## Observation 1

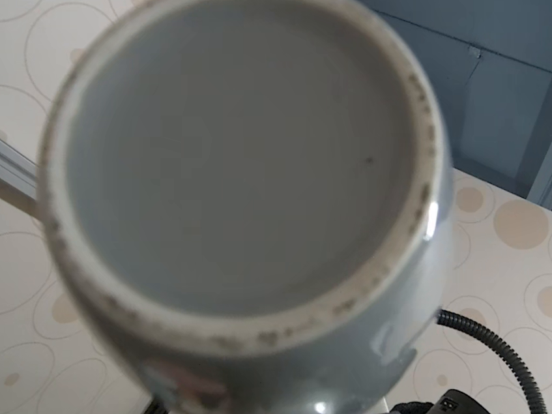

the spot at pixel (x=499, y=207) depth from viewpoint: 847mm.
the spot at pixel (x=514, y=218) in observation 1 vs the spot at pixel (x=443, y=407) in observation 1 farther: The spot at pixel (x=514, y=218) in observation 1.
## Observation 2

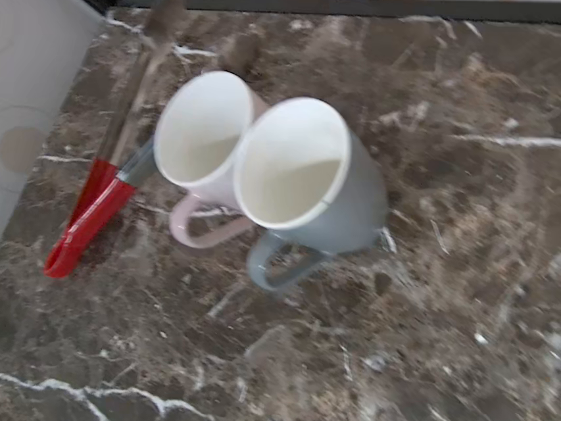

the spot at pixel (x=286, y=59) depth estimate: 466mm.
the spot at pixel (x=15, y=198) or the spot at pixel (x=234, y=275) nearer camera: The spot at pixel (x=234, y=275).
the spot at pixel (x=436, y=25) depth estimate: 378mm.
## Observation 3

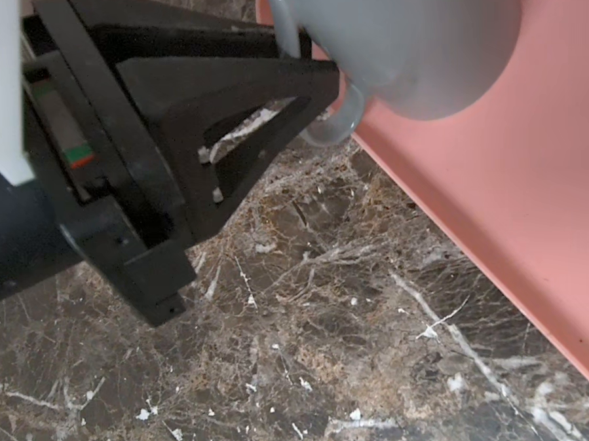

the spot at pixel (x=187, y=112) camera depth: 144mm.
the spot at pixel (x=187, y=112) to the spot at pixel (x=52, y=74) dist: 34mm.
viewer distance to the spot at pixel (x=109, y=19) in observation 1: 517mm.
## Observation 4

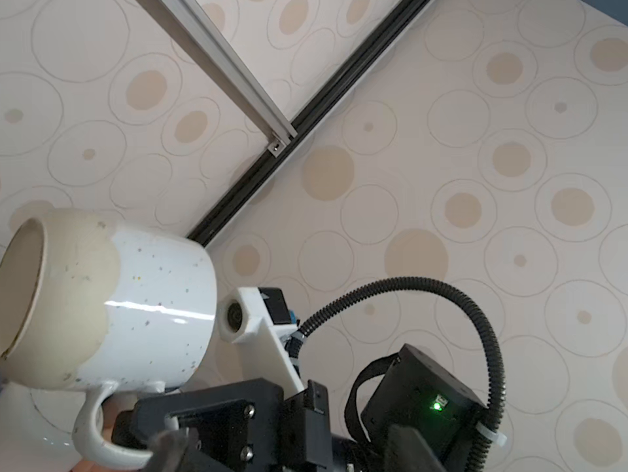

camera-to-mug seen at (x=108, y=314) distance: 207mm.
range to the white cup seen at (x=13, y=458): 364mm.
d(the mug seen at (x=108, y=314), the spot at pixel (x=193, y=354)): 55mm.
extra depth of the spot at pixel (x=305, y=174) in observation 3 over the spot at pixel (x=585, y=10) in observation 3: 91mm.
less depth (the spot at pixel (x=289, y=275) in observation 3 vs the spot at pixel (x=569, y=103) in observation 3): The spot at pixel (x=569, y=103) in observation 3.
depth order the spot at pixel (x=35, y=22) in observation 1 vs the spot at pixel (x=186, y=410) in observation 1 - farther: The spot at pixel (x=35, y=22) in observation 1.
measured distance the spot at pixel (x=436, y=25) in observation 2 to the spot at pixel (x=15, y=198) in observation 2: 578mm.
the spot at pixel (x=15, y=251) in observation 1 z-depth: 555mm.
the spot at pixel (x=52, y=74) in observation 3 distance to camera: 144mm.
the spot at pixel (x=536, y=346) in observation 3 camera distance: 175mm.
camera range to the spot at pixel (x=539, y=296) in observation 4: 704mm.
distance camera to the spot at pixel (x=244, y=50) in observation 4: 623mm.
